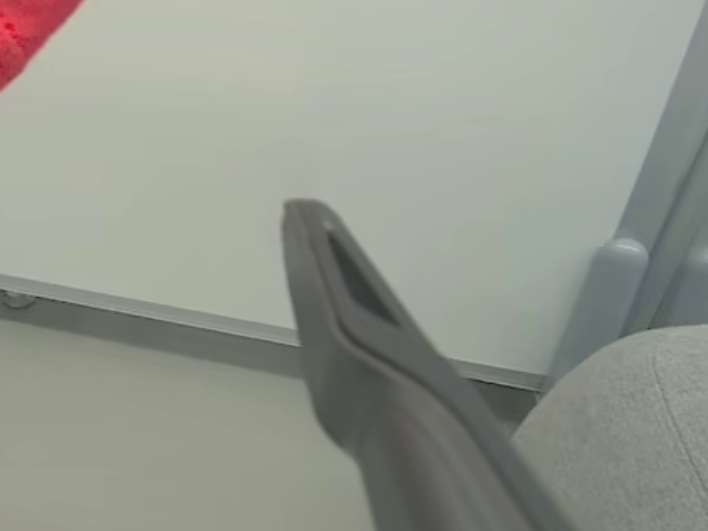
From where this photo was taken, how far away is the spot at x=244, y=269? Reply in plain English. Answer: Looking through the camera, the spot at x=244, y=269 is about 75.2 cm away.
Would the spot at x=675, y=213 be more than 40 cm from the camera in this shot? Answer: yes
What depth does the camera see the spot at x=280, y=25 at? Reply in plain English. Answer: The distance between the camera and the spot at x=280, y=25 comes out to 63.9 cm.
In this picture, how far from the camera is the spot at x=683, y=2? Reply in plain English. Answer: Relative to the camera, the spot at x=683, y=2 sits at a depth of 64.5 cm.
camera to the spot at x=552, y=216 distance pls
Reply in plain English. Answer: The camera sees the spot at x=552, y=216 at a depth of 72.3 cm.
